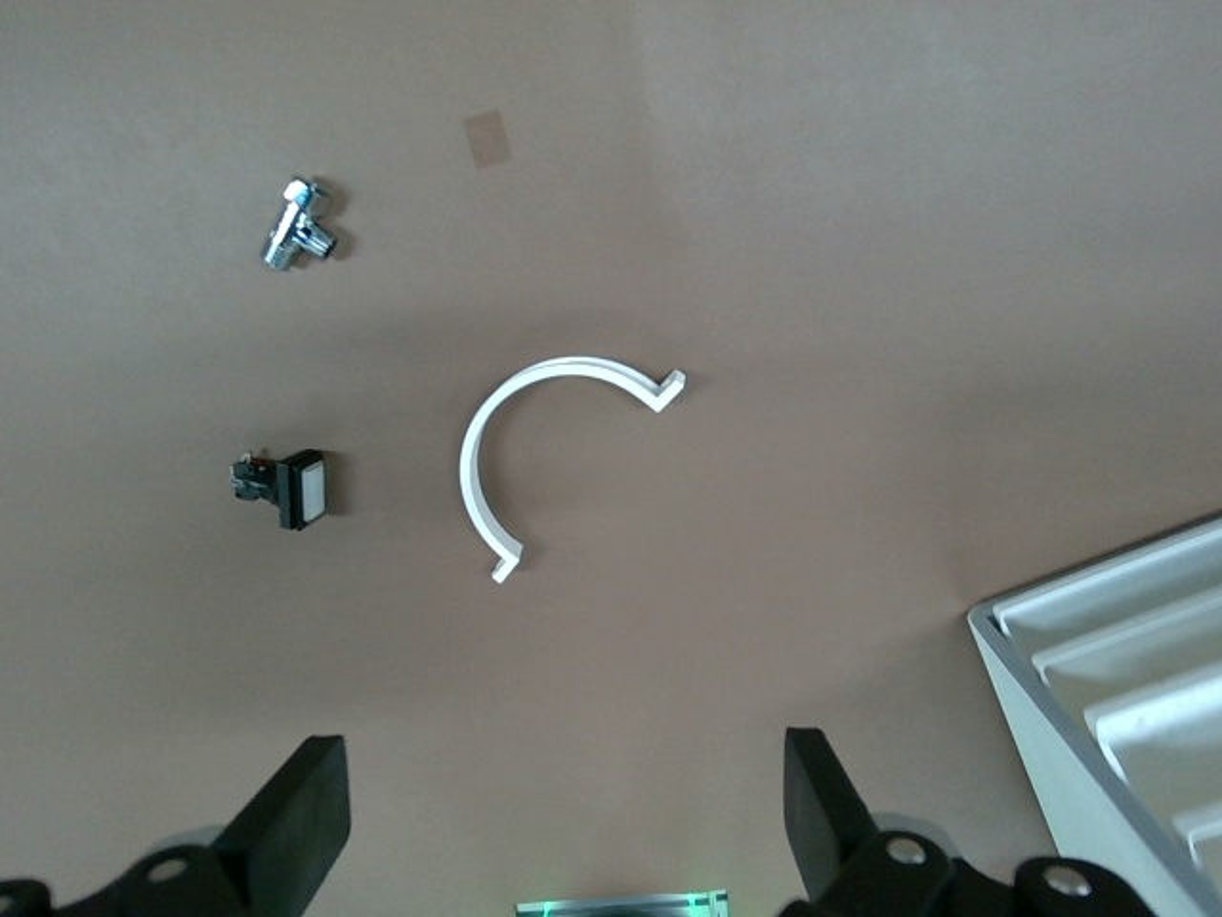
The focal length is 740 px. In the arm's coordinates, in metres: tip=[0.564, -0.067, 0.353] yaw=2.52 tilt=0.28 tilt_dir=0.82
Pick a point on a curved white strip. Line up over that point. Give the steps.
Curved white strip: pixel (592, 367)
Where the gripper would land: (618, 374)
Error right in the image ≈ -0.017 m
Error up in the image ≈ 0.004 m
Image right, in the arm's axes = (cos(yaw), sin(yaw)) = (cos(2.52), sin(2.52)) = (-0.813, 0.582)
Image up, in the arm's axes = (-sin(yaw), cos(yaw)) = (-0.582, -0.813)
Move = error right * image right + error up * image up = -0.017 * (-0.813, 0.582) + 0.004 * (-0.582, -0.813) = (0.011, -0.013) m
Target = tip + move = (0.564, -0.067) + (0.011, -0.013) = (0.575, -0.080) m
Distance to move = sqrt(0.011^2 + (-0.013)^2) = 0.017 m
Lined up to begin with (within 0.02 m)? 0.017 < 0.02, so yes
